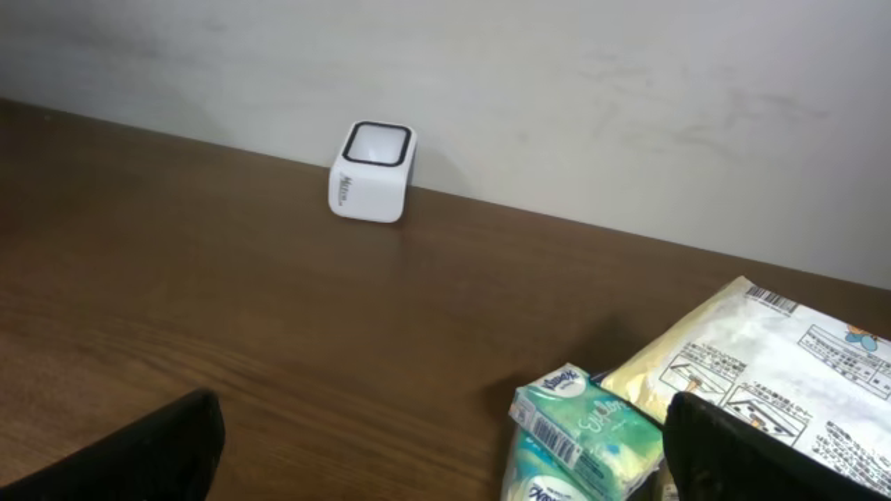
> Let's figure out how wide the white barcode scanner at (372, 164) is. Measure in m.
0.088
